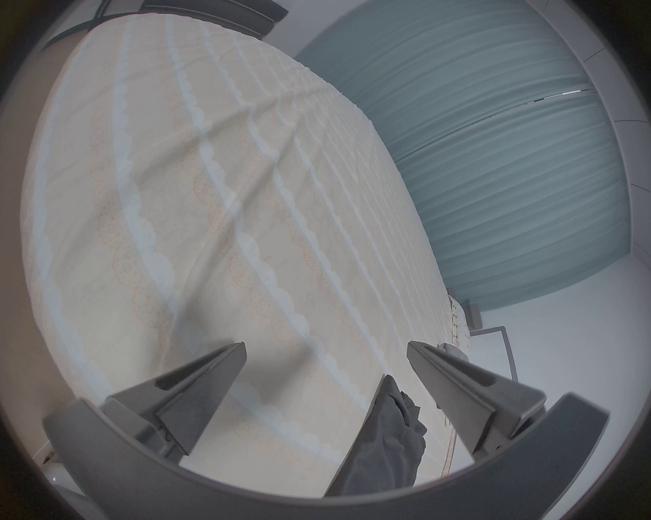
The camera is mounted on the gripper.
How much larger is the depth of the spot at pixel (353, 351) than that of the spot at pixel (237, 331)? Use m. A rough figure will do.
0.09 m
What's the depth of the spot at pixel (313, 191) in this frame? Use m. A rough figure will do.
0.23 m
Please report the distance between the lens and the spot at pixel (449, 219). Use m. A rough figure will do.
1.31 m
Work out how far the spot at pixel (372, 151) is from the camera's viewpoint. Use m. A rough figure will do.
0.63 m
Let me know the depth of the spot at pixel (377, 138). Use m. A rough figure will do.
0.89 m
